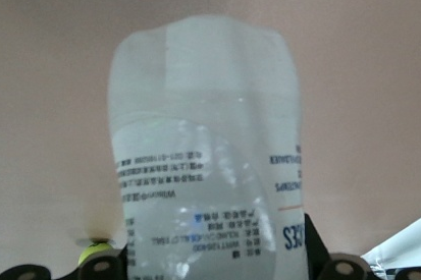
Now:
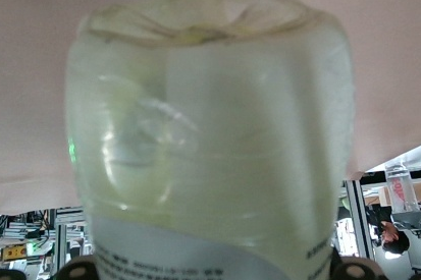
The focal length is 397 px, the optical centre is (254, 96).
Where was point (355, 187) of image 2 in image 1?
out of view
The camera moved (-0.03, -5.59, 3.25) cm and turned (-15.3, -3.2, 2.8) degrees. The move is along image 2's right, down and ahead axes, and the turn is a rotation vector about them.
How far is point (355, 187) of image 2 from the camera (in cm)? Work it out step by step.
Match in image 1: out of view, so can't triangulate
Depth ~ 132.5 cm
